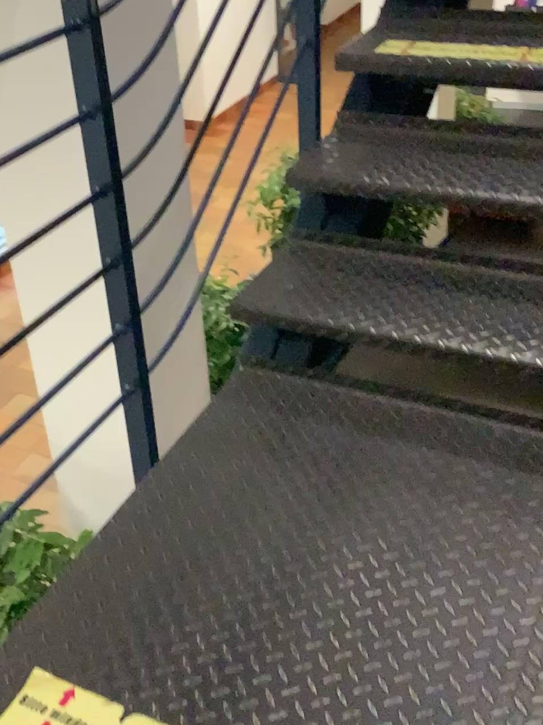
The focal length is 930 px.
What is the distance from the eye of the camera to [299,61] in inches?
85.1

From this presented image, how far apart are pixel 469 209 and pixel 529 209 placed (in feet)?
0.41

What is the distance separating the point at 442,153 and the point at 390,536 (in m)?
0.95

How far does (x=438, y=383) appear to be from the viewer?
6.02ft

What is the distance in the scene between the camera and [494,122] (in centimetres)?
211

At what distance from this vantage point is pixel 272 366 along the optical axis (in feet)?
6.43

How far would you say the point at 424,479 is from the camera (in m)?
1.70

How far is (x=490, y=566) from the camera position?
4.98 ft

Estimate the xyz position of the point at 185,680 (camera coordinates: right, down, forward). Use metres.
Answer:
(-0.12, 0.46, 1.35)

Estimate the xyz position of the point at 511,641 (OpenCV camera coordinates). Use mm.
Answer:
(350, 405, 1392)

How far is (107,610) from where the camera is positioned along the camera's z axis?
4.83 ft

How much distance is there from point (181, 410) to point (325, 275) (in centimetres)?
184

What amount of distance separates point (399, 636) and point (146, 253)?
2.09m

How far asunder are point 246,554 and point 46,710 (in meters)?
0.41

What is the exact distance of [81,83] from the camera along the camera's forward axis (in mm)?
1534

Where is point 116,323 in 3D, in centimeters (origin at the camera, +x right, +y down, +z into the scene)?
(-28, -7, 163)

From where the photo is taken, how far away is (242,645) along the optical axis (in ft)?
4.60

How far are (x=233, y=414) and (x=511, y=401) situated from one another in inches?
21.5
